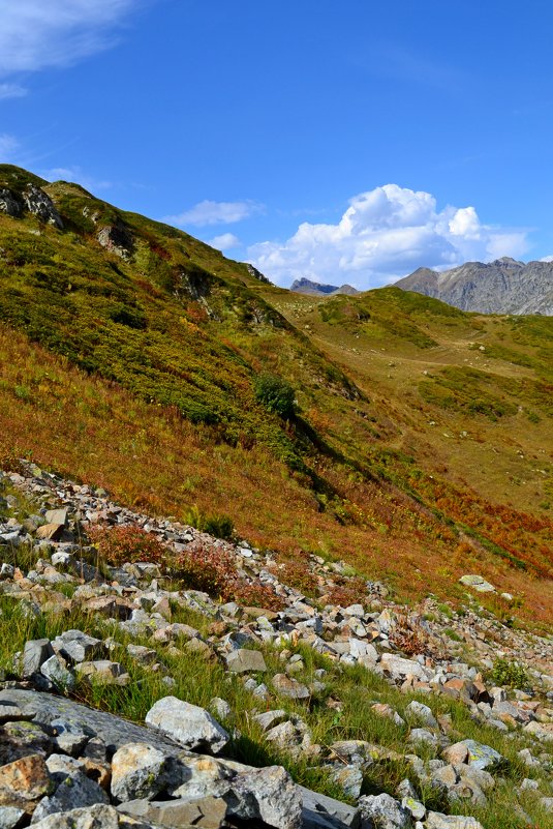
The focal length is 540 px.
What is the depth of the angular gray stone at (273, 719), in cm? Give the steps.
Edge pixels: (257, 724), (284, 710)
Actual size: about 28.4 cm
Apparent size = sqrt((284 - 257)^2 + (724 - 710)^2) = 30 px
Depth = focal length * actual size / apparent size = 540 * 28.4 / 30 = 511.2 cm
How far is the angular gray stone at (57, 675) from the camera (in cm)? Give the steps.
Edge pixels: (48, 657), (70, 691)
Actual size: about 33.1 cm
Apparent size = sqrt((70 - 48)^2 + (691 - 657)^2) = 40 px
Depth = focal length * actual size / apparent size = 540 * 33.1 / 40 = 446.9 cm
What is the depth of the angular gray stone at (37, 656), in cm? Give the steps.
Edge pixels: (31, 640), (31, 677)
Actual size: about 31.0 cm
Apparent size = 677 - 640 = 37 px
Depth = focal length * actual size / apparent size = 540 * 31.0 / 37 = 452.4 cm
